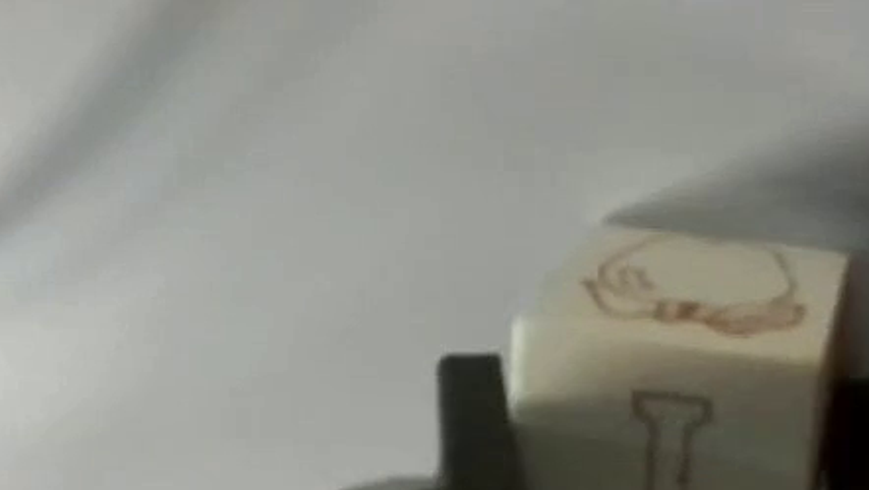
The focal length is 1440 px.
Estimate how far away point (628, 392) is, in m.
0.14
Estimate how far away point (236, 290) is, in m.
0.20
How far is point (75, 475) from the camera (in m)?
0.22
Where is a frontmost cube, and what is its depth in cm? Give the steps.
Location: (675, 451)
Endpoints: (508, 394), (822, 436)
Apparent size = √((822 - 508)² + (436 - 394)²) = 317 px
Physical size ≈ 3.1 cm
Depth = focal length · physical size / apparent size = 1440 · 3.1 / 317 = 14.1 cm
